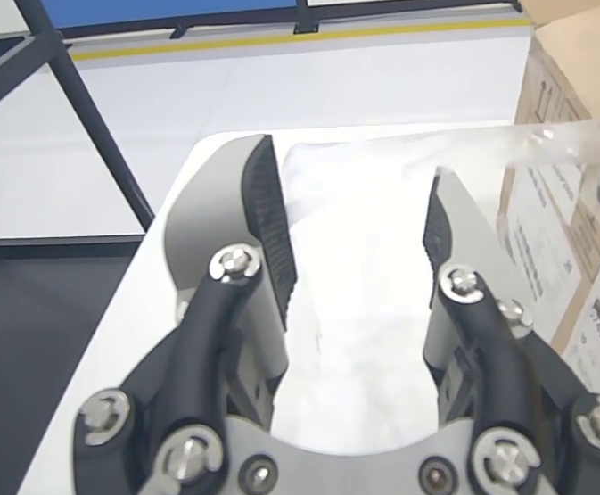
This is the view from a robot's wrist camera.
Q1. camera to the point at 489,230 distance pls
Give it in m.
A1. 0.104

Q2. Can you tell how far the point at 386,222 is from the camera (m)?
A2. 0.354

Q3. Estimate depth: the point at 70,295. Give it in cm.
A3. 69.8

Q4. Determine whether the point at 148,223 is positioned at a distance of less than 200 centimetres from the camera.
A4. yep

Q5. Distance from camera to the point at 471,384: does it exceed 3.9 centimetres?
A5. yep

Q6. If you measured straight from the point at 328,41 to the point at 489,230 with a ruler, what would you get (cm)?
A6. 241.8

